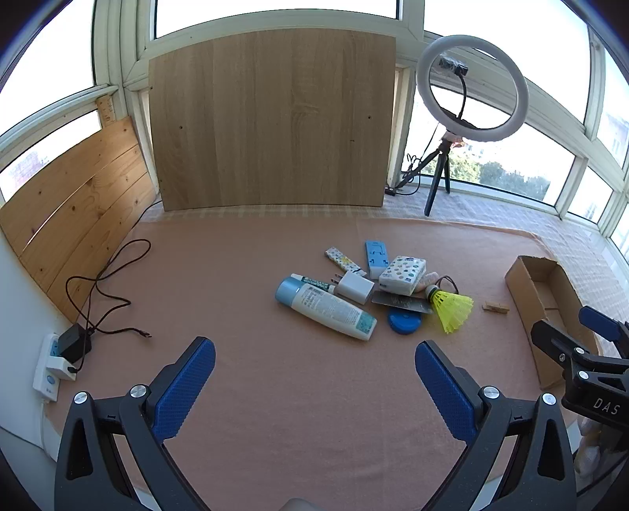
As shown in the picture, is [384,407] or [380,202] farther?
[380,202]

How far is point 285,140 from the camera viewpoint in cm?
45.5

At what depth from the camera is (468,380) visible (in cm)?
7.0

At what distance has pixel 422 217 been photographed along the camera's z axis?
528mm

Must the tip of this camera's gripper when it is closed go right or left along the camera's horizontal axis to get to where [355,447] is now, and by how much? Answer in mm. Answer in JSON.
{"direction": "right", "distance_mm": 45}

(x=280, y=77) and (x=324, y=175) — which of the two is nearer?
(x=280, y=77)

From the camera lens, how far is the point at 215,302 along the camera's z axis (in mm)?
351

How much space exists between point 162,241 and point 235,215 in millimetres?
178

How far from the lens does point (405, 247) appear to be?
447 millimetres

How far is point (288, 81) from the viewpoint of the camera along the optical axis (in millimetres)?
377

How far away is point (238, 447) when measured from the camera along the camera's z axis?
0.21 metres

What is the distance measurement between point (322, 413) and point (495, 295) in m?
0.38

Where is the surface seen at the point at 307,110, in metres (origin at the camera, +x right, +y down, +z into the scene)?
(-0.018, -0.321, 0.417)

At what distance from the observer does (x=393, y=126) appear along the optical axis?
50.8 centimetres

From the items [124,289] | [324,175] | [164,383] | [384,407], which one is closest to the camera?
[164,383]

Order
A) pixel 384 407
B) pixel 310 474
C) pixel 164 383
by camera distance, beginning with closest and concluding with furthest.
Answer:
pixel 164 383, pixel 310 474, pixel 384 407

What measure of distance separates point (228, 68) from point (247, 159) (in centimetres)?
21.7

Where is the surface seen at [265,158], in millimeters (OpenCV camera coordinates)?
(-110, -237, 475)

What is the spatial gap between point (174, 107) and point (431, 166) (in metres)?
0.71

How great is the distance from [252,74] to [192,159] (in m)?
0.23

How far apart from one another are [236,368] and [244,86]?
0.51 m

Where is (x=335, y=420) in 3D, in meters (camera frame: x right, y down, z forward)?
(0.022, 0.177, 0.241)

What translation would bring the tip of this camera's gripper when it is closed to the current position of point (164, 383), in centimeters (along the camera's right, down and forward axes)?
(-5.4, 0.7, -6.3)

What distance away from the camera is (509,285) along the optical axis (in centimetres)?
37.4

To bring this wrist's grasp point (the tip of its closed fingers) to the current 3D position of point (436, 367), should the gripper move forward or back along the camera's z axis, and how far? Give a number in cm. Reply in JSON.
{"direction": "back", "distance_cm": 4.6}

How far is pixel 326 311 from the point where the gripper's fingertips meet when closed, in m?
0.19

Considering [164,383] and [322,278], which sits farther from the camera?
[322,278]
